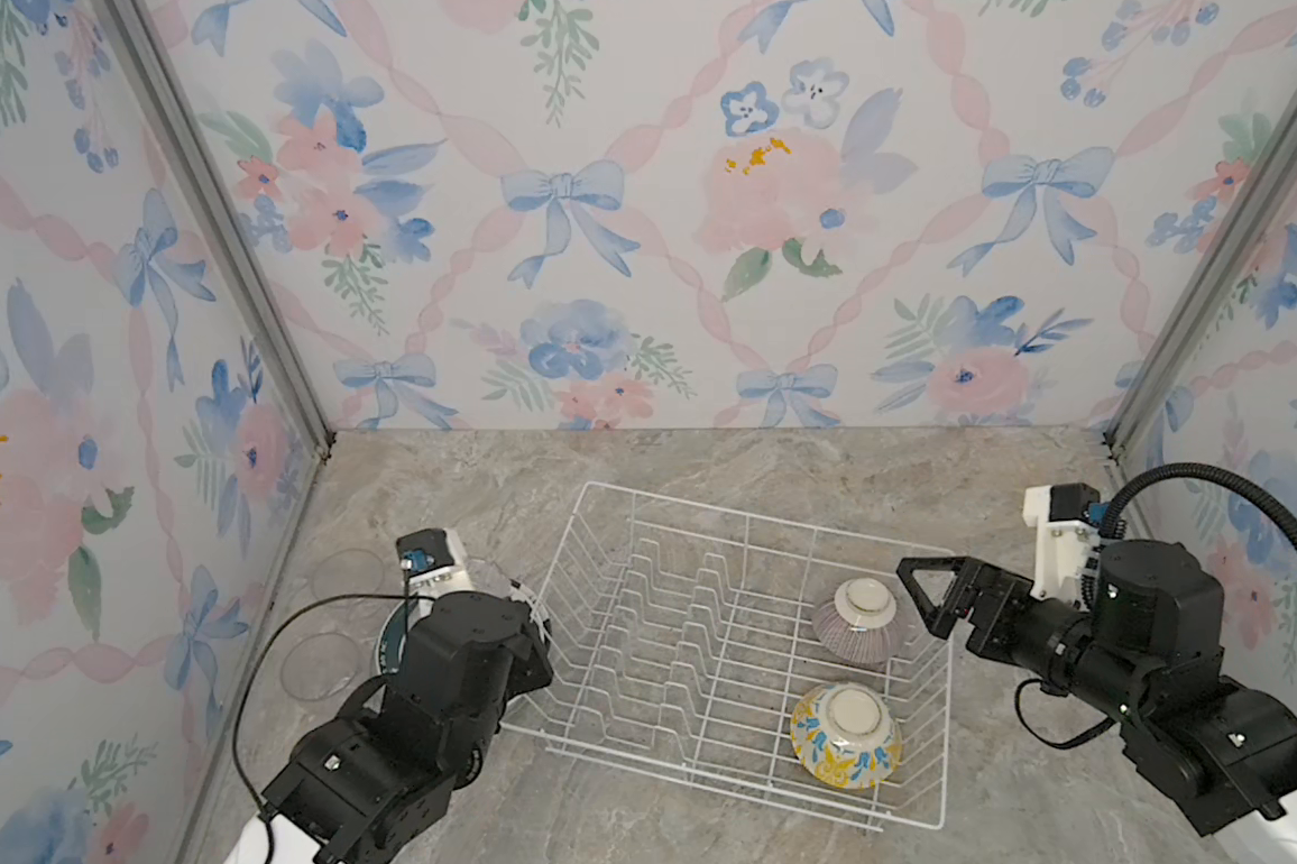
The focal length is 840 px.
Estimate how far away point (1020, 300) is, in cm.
109.4
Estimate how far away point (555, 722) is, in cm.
93.1
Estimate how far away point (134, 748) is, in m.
0.841
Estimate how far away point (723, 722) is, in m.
0.927
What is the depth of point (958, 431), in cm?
123.8
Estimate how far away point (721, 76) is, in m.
0.880
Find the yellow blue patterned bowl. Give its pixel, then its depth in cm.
(846, 735), 85.5 cm
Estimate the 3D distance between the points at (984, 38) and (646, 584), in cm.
69.0
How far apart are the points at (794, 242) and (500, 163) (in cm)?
36.0
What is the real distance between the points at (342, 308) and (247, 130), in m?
0.236
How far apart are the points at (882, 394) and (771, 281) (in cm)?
26.0
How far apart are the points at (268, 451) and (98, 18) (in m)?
0.516
